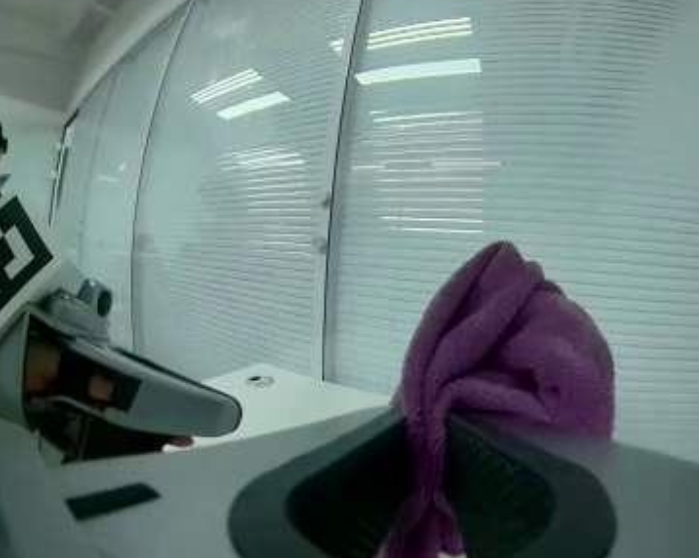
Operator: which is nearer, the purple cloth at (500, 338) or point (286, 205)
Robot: The nearer one is the purple cloth at (500, 338).
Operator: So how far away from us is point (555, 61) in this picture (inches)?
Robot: It's roughly 16.7 inches from the lens.
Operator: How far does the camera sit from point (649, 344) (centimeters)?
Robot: Estimated at 37.1 centimeters.
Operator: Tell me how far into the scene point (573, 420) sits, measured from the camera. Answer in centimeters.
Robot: 8.3 centimeters or so.
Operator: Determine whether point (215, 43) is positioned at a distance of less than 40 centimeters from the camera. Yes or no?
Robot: no
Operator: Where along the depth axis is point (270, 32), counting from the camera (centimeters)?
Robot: Roughly 83.7 centimeters.
